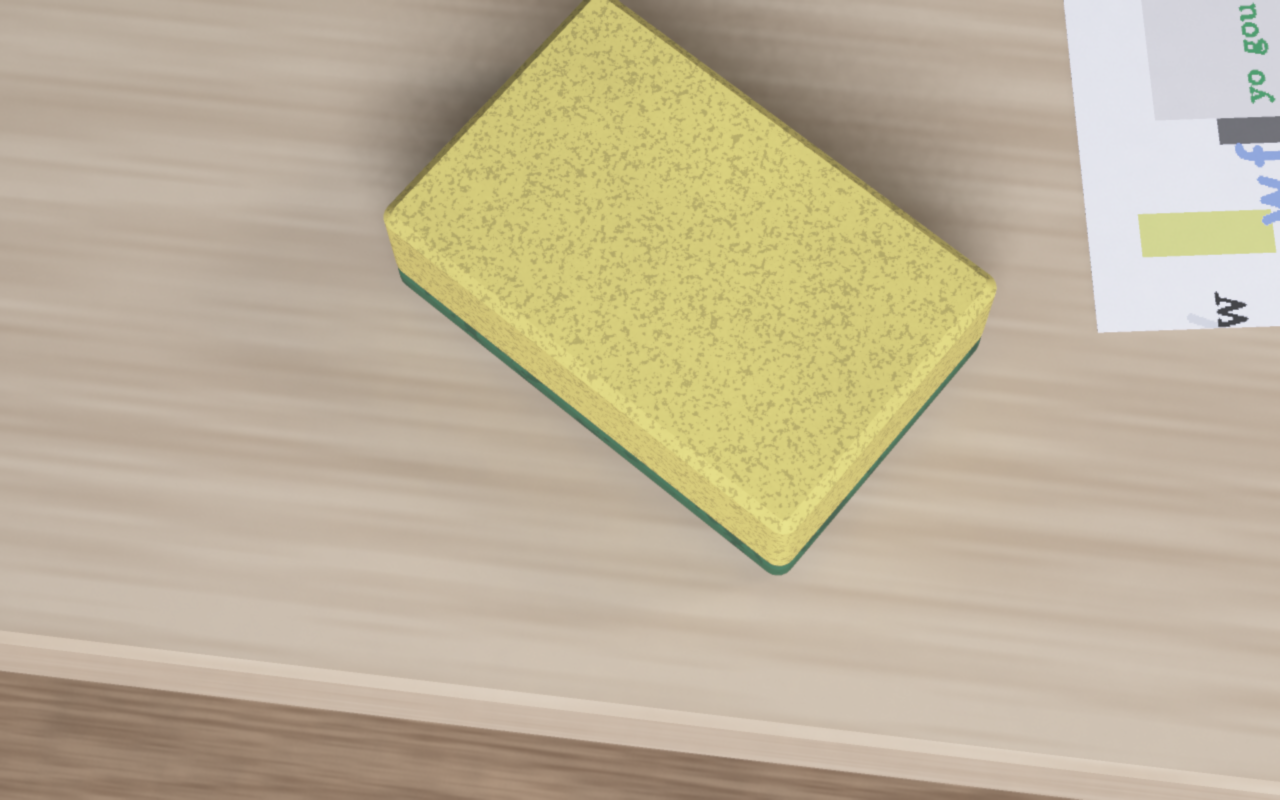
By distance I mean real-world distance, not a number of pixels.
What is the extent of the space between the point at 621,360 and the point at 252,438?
0.08 metres

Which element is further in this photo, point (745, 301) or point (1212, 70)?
point (1212, 70)

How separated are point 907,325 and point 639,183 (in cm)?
5.6

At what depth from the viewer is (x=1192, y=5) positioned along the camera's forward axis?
0.49 meters

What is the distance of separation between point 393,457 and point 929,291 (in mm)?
107

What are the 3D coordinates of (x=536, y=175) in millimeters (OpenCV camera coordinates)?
(-19, -42, 443)

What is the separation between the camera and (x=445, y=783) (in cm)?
131.9

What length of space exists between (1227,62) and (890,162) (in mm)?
72

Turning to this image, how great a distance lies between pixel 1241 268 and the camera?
0.47m

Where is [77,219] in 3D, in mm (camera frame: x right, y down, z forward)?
(-112, -36, 475)

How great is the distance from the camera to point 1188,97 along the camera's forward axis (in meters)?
0.48

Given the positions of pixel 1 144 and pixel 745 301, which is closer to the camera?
pixel 745 301

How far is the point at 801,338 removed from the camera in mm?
431

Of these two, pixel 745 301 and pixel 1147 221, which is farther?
pixel 1147 221

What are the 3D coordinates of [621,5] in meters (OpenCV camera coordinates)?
(-0.004, -0.075, 0.456)

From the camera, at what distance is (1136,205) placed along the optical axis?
472 millimetres

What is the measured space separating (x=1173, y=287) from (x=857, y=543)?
3.20 inches

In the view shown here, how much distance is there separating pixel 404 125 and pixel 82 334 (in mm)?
76

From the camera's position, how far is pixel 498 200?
1.448ft

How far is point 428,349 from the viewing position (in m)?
0.46

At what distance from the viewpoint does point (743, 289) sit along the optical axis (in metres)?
0.43
